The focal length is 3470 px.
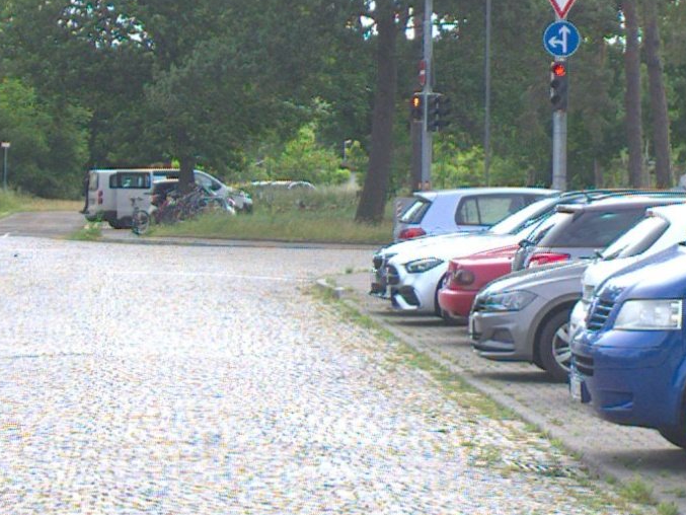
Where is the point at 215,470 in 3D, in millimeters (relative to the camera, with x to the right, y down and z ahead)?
(-674, 1119, 18294)

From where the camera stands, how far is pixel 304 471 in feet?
61.3

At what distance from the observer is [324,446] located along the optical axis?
20.4 meters

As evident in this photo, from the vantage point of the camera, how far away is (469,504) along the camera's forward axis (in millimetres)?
17141

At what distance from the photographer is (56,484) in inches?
676

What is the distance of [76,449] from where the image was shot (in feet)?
63.8

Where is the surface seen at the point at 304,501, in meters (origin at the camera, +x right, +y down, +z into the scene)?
(-0.19, 1.18, 17.00)

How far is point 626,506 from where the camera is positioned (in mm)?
17900

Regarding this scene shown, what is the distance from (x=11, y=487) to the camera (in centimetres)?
1695

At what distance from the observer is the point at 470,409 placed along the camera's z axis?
80.8 feet

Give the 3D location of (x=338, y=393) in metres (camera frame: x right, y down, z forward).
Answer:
(-0.03, 0.98, 25.15)

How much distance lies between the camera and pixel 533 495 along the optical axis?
18.2 metres
